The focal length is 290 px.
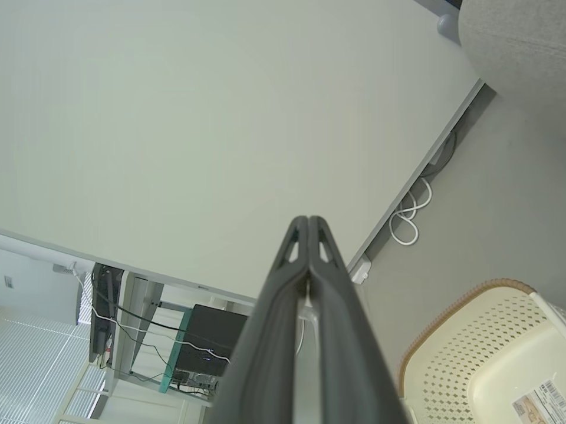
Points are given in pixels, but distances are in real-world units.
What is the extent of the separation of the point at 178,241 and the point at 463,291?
77.1 centimetres

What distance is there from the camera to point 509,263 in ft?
1.646

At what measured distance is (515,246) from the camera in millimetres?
503

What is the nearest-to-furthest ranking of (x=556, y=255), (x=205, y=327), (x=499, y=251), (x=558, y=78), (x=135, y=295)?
(x=558, y=78), (x=556, y=255), (x=499, y=251), (x=135, y=295), (x=205, y=327)

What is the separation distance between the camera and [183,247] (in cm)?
90.7

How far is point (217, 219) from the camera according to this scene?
33.50 inches

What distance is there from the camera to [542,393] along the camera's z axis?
0.375 metres

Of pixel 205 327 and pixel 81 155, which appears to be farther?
pixel 205 327

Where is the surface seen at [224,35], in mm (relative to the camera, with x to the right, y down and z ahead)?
(-119, -363, 593)

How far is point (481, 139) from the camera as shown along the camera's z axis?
0.662m

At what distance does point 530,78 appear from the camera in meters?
0.239

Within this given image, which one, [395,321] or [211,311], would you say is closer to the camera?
[395,321]

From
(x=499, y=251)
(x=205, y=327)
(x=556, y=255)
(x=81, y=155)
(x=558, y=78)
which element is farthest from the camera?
(x=205, y=327)

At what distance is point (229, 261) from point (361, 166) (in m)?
0.508

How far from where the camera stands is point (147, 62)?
62.5 centimetres

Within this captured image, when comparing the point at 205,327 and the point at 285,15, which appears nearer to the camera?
the point at 285,15

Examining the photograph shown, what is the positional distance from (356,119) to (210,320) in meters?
1.894

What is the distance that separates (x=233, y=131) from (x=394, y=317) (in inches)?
25.56

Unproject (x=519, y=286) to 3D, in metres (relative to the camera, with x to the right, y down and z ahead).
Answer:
(0.296, 0.094, 0.329)

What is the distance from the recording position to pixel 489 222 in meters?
0.573

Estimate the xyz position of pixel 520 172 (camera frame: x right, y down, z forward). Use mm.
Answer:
(485, -82, 535)

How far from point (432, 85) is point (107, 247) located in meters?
1.002

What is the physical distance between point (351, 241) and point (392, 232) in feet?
0.452
